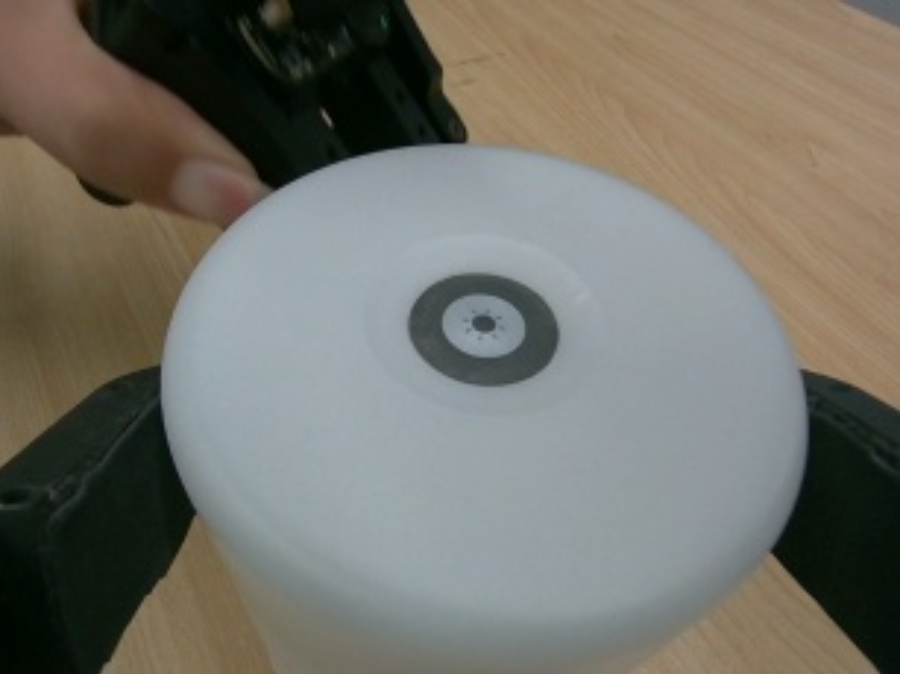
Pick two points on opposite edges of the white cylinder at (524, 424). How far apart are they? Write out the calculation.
True span ≈ 6.7 cm
Edges: (168, 424), (804, 424)
Span in pixels = 804 − 168 = 636 px
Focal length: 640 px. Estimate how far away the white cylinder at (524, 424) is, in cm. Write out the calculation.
Depth = focal length × true span ÷ span in pixels = 640 × 6.7 ÷ 636 = 6.7 cm
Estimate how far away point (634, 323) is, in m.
0.074
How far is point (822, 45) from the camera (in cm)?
39.8
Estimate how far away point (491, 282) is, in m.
0.078
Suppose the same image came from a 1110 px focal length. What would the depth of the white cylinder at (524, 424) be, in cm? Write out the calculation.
Depth = focal length × true span ÷ span in pixels = 1110 × 6.7 ÷ 636 = 11.7 cm
